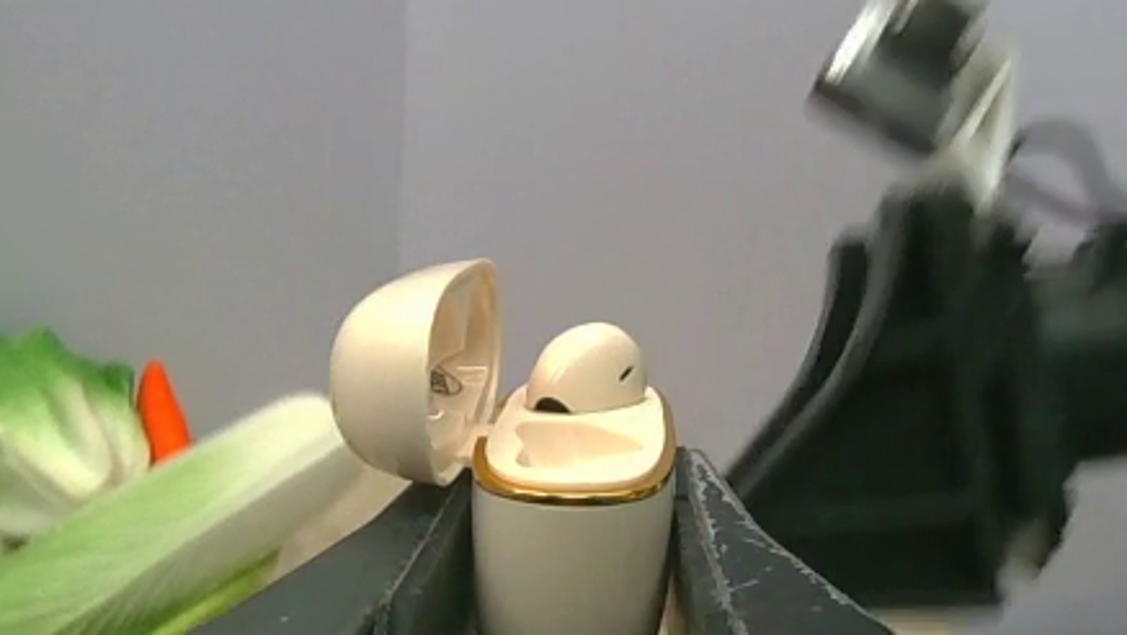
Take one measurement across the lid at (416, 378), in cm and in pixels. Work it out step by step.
True span ≈ 2.3 cm
Endpoints: (416, 272), (416, 481)
Span in pixels = 481 - 272 = 209 px
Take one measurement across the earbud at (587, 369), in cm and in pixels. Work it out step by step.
True span ≈ 1.5 cm
Endpoints: (535, 369), (643, 369)
Span in pixels = 643 - 535 = 108 px
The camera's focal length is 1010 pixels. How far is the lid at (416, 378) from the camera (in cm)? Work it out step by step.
Distance from the camera = focal length * true span / span in pixels = 1010 * 2.3 / 209 = 11.1 cm
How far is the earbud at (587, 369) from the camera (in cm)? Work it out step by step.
Distance from the camera = focal length * true span / span in pixels = 1010 * 1.5 / 108 = 14.0 cm
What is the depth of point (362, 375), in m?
0.104
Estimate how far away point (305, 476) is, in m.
0.564
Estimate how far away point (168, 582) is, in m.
0.504
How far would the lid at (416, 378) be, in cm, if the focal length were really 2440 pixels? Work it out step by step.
Distance from the camera = focal length * true span / span in pixels = 2440 * 2.3 / 209 = 26.9 cm
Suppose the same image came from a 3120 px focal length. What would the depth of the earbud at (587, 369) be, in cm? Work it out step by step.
Distance from the camera = focal length * true span / span in pixels = 3120 * 1.5 / 108 = 43.3 cm
